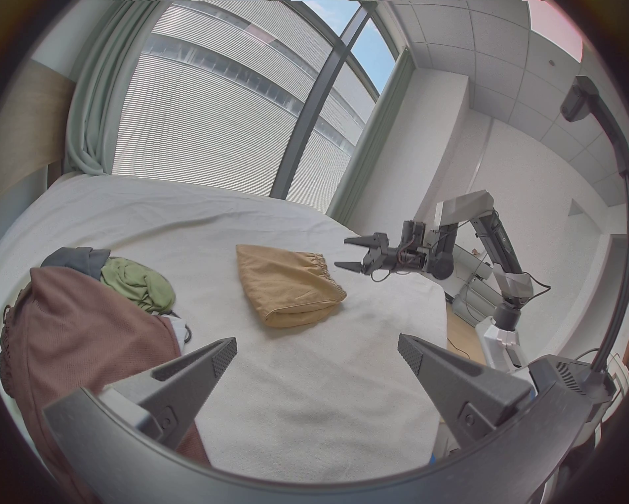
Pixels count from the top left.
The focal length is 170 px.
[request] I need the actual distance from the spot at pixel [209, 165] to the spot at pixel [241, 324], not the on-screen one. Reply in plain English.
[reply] The distance of the spot at pixel [209, 165] from the spot at pixel [241, 324] is about 1.222 meters.
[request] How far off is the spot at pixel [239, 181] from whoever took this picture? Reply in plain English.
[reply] The camera depth at the spot at pixel [239, 181] is 1.267 meters.
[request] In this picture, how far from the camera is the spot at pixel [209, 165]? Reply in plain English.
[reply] In this image, the depth of the spot at pixel [209, 165] is roughly 1.021 meters.
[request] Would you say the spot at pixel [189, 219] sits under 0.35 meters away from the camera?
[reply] No
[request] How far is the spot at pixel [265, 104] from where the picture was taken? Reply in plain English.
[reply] The distance between the lens and the spot at pixel [265, 104] is 1.033 meters.
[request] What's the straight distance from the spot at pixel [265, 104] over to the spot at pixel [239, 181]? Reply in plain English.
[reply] The direct distance between the spot at pixel [265, 104] and the spot at pixel [239, 181] works out to 0.650 meters.
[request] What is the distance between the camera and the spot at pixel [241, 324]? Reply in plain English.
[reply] Looking through the camera, the spot at pixel [241, 324] is about 0.270 meters away.
